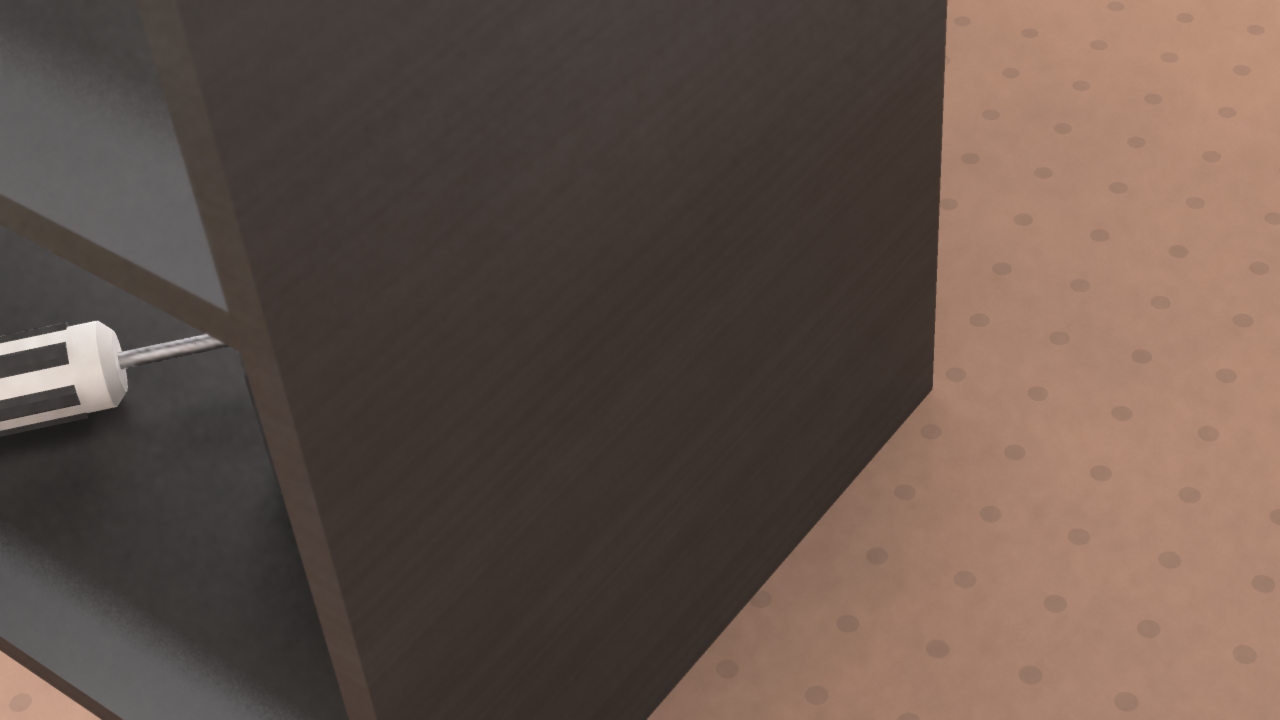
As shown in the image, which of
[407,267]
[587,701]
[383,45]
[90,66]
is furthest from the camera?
[587,701]

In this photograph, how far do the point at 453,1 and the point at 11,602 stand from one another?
0.753ft

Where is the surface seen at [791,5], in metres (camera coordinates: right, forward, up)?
(0.027, 0.355, 0.062)

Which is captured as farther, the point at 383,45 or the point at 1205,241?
the point at 1205,241

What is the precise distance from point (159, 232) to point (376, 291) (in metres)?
0.033

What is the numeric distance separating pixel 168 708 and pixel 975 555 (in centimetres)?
17.7

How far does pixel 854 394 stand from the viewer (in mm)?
446

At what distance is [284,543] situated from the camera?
1.490ft

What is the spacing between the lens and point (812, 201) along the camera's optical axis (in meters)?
0.392

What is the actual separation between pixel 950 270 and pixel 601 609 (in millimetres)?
170

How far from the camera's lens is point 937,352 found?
49.3 cm

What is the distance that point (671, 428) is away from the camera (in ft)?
1.246

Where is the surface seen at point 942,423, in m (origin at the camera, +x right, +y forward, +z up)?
(0.071, 0.476, -0.015)

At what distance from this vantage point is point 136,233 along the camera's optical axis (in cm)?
29.0

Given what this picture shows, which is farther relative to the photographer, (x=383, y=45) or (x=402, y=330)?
(x=402, y=330)

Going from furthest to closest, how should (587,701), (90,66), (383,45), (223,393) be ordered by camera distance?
(223,393)
(587,701)
(90,66)
(383,45)

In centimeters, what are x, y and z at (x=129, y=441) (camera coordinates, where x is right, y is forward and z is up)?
(-12.1, 48.1, -1.9)

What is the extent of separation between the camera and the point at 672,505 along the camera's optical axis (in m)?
0.393

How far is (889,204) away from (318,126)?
0.604 feet

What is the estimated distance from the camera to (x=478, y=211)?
0.301m

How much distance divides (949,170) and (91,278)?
228 mm

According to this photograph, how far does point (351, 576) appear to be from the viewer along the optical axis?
1.019ft

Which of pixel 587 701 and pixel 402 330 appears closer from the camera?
pixel 402 330
